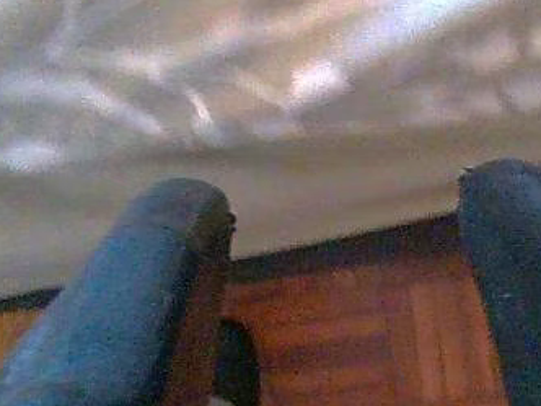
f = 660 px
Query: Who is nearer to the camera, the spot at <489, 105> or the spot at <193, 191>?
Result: the spot at <193, 191>
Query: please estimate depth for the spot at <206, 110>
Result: 0.154 meters
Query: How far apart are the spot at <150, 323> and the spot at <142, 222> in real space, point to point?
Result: 0.019 meters
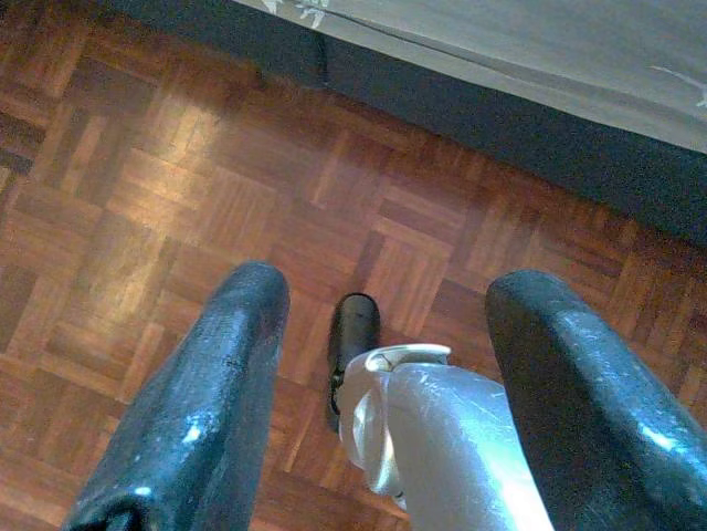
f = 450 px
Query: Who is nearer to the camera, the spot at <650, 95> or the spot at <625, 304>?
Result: the spot at <650, 95>
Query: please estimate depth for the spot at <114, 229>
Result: 0.674 meters
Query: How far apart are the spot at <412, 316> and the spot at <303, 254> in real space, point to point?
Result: 0.194 meters
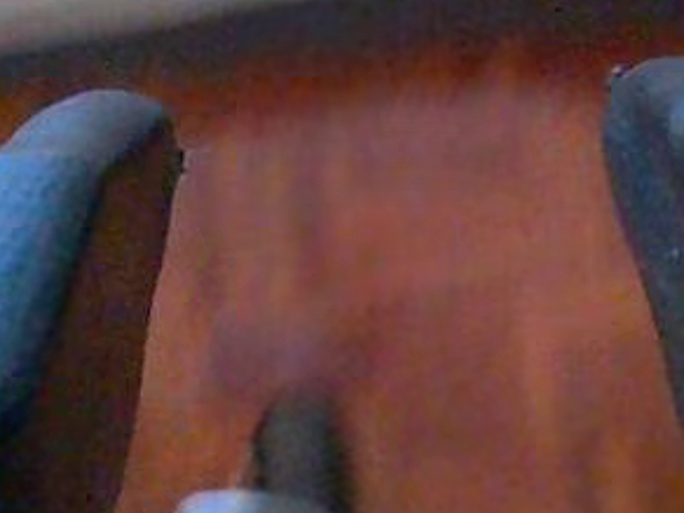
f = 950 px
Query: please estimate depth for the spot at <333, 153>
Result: 0.681 meters
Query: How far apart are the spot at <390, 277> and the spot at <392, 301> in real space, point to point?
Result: 0.017 meters
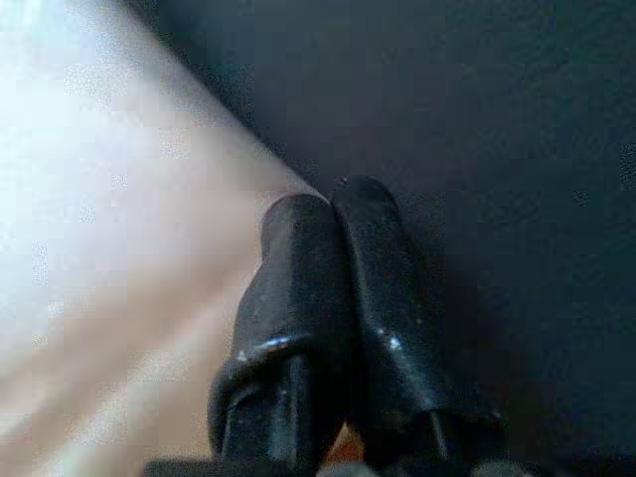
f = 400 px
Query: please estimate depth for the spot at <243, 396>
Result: 0.056 meters
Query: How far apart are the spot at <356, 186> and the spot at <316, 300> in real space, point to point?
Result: 0.035 meters
